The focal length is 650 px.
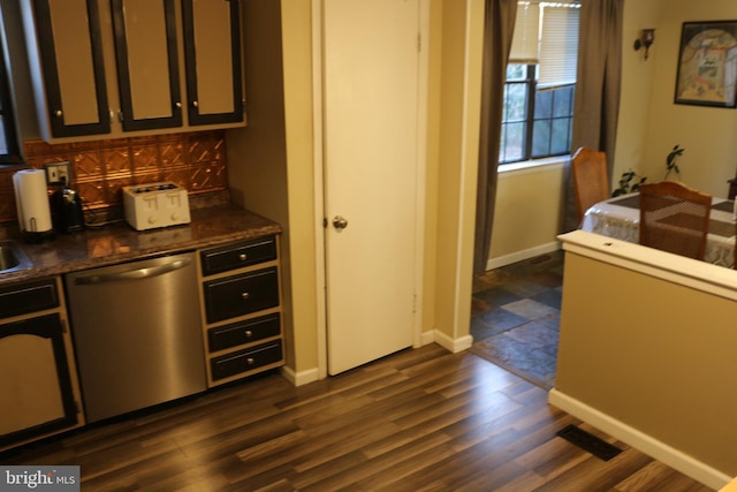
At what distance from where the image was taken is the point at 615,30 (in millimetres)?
5355

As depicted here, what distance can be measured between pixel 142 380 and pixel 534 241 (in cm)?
360

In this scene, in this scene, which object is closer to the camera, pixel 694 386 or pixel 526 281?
pixel 694 386

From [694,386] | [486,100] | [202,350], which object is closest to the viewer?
[694,386]

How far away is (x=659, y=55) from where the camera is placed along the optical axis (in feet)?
19.6

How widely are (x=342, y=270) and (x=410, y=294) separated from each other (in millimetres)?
542

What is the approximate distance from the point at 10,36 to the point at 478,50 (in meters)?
2.34

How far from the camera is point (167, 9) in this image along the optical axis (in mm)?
3066

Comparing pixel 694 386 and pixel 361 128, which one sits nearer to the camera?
pixel 694 386

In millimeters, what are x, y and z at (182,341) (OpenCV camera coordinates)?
(-930, 478, 3236)

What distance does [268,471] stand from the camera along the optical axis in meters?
2.86

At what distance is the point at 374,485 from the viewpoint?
9.08ft

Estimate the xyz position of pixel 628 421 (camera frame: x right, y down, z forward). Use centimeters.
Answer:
(122, 82, 305)

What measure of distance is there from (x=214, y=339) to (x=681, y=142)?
15.6 ft

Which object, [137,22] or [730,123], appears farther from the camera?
[730,123]

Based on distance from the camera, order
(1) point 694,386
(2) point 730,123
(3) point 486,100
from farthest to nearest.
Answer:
(2) point 730,123, (3) point 486,100, (1) point 694,386

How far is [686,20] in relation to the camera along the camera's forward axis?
571cm

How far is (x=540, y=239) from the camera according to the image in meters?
5.65

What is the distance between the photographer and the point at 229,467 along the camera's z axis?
2.89m

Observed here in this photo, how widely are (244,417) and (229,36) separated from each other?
193cm

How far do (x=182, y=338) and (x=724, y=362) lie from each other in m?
2.45

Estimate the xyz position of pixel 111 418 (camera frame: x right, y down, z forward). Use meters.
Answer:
(-1.27, 0.85, 3.20)

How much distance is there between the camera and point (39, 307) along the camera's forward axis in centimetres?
281
